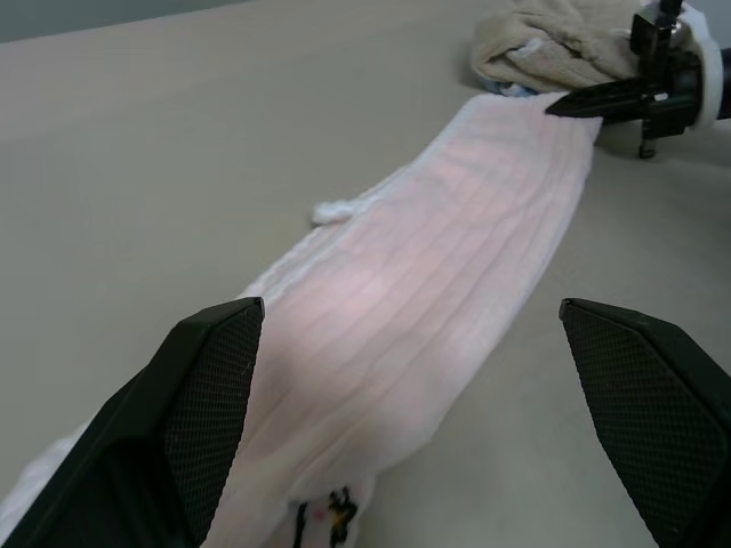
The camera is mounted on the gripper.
- Give me the direct distance from the small dark embroidered motif at <335, 507> to the surface at <473, 524>. Use cm.
- 5.2 cm
- Kindly provide the distance between the surface at <233, 308> and the surface at <533, 518>. Use cm.
- 14.5 cm
- what depth is the surface at <233, 308> at
Use cm.
- 9.2 cm
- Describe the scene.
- A pale pink and white cloth is stretched diagonally over a plain grey-beige surface, with a black gripper holding its far corner. A crumpled cloth lies behind it near the top. Two dark, textured gripper fingers frame the view at the lower left and right.
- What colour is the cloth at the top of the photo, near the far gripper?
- The cloth there is beige or tan.
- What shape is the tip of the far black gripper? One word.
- Pointed
- Which is closer: the surface at <185, 501>, the surface at <533, 518>?
- The surface at <185, 501>
